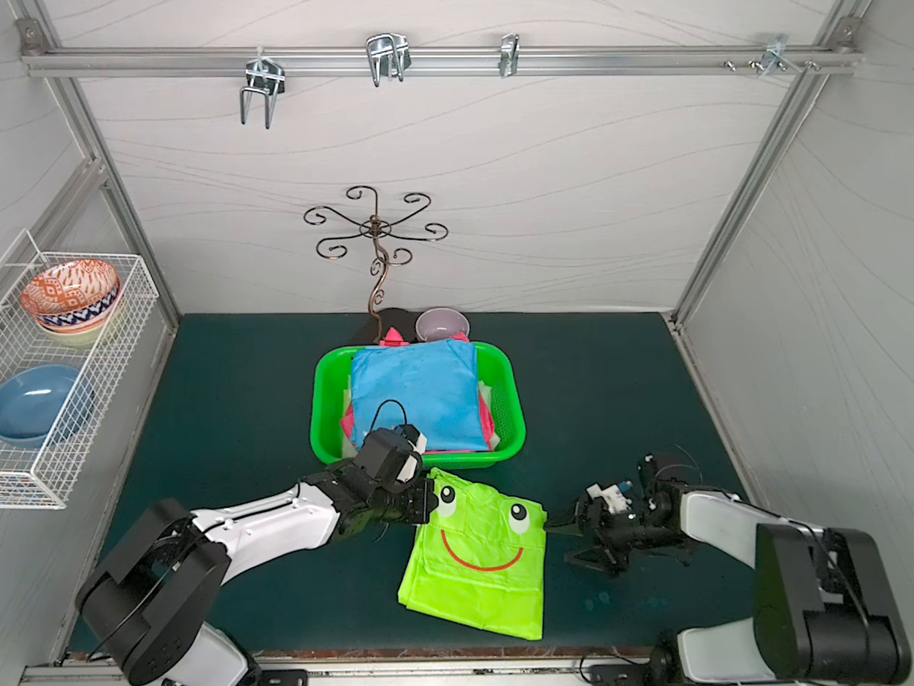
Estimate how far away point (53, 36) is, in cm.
79.8
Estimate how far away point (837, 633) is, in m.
0.441
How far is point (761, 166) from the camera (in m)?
0.959
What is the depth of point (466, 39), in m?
0.821
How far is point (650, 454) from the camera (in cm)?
79.6
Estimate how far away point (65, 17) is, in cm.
79.7
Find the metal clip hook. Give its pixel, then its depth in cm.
(383, 48), 77.3 cm
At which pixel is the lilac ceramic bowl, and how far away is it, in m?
(431, 324), 1.145 m
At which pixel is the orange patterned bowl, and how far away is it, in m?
(67, 296), 0.746 m
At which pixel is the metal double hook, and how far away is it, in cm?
(265, 76), 79.5 cm
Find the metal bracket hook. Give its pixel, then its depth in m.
(774, 54), 0.778 m
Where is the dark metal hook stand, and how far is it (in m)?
(333, 247), 0.873 m
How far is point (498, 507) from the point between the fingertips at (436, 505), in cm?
11.2
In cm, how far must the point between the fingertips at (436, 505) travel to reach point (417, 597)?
14.2
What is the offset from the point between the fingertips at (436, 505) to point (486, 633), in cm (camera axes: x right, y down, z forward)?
7.2, 17.8, -6.1
